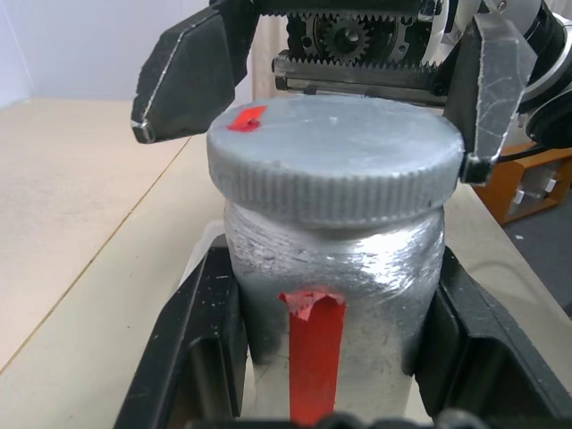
[request] In this image, which is closer: pixel column 431, row 94 or pixel column 341, row 349?
[reply] Pixel column 341, row 349
[request] Find the depth of pixel column 500, row 89.
[reply] About 6.2 cm
[request] What depth does the camera see pixel column 174, row 100 at?
[reply] About 7.7 cm
[request] Pixel column 431, row 94 to pixel column 193, row 19, how far?
[reply] About 7.8 cm
